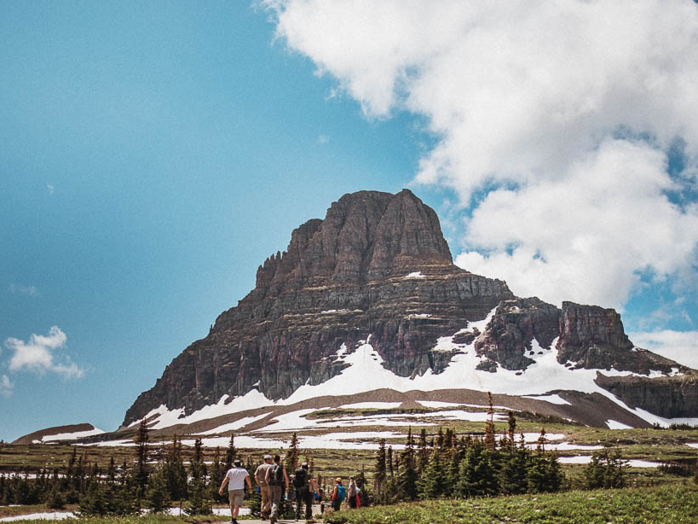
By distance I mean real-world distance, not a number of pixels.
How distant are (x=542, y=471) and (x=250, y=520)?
18609 millimetres

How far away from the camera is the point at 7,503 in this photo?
72.3 metres

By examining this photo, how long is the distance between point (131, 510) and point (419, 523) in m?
19.8

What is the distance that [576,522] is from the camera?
70.7 ft

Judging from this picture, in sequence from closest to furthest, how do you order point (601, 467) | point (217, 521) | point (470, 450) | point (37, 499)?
point (217, 521)
point (470, 450)
point (601, 467)
point (37, 499)

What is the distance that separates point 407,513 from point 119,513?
62.2 feet

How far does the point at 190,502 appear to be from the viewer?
38.7 metres

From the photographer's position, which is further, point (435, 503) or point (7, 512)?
point (7, 512)

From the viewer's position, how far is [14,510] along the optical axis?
149 feet

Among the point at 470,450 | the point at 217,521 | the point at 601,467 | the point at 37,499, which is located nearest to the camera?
the point at 217,521

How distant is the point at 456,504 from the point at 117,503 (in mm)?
19724

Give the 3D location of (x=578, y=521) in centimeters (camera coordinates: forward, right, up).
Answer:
(2170, 750, -851)

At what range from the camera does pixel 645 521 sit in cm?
2040

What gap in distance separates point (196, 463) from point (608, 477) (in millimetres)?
43557

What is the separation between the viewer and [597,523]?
21.1 meters

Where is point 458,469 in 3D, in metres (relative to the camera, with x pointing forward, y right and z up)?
(41.73, 6.92, -13.16)

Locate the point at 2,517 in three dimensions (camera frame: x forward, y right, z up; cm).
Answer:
(4202, -2225, -1645)

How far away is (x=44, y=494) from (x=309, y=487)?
5883cm

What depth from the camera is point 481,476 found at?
38816mm

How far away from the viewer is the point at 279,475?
93.5ft

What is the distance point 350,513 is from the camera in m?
26.1

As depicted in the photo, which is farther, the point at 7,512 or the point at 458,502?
the point at 7,512
